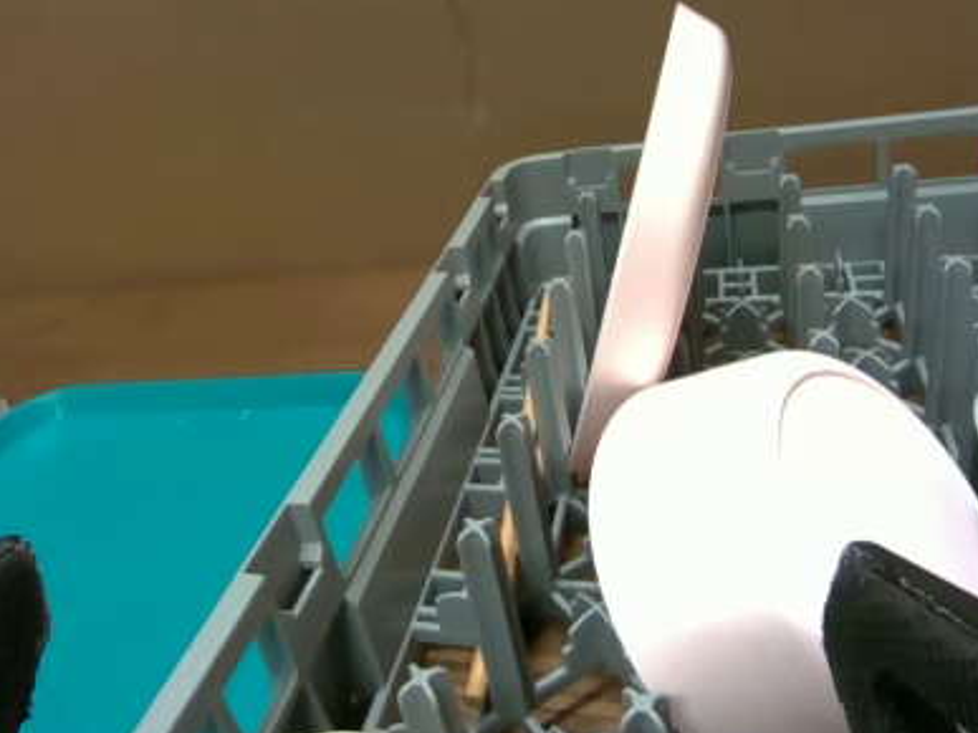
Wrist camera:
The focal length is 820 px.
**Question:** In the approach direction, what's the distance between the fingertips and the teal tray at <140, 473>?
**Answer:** About 0.306 m.

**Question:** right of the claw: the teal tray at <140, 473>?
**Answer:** No.

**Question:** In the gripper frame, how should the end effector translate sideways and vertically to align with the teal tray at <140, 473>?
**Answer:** Left 0.169 m, then down 0.220 m.

